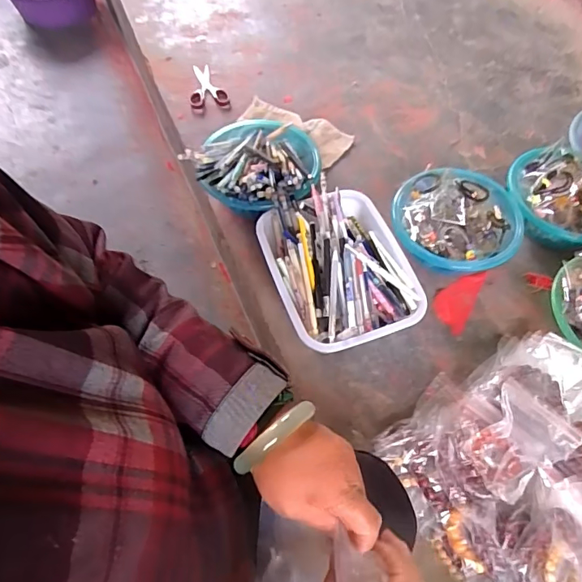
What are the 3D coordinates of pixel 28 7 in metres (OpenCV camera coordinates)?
(-0.813, -0.882, 1.614)

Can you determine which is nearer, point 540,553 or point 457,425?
point 540,553

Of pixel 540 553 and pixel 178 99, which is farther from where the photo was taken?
pixel 178 99

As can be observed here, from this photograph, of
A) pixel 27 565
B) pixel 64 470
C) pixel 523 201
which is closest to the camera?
pixel 27 565

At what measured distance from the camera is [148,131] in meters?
1.384

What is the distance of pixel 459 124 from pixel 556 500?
78.6 centimetres

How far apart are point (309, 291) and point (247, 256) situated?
0.181m

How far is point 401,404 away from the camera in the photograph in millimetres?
713

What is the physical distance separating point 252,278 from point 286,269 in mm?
110

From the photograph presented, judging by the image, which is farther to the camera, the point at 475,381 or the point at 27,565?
the point at 475,381

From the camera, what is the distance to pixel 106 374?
0.273 m

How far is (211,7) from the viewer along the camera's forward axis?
135.4cm

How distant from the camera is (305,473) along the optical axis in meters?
0.327

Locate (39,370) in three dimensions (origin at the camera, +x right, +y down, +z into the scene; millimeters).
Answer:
(-120, 39, 236)

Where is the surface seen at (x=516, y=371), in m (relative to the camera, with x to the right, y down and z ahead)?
(0.331, 0.119, 0.664)

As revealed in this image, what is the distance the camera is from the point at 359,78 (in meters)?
1.148

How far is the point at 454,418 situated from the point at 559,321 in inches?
9.62

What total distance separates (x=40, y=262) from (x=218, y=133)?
0.759m

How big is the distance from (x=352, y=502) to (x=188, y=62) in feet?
3.842

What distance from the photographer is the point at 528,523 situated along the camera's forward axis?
568mm

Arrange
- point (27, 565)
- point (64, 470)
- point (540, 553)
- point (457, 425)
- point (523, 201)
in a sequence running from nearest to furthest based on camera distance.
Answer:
point (27, 565), point (64, 470), point (540, 553), point (457, 425), point (523, 201)

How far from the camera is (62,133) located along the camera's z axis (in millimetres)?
1360

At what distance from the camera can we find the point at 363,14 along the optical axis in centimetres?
127.0
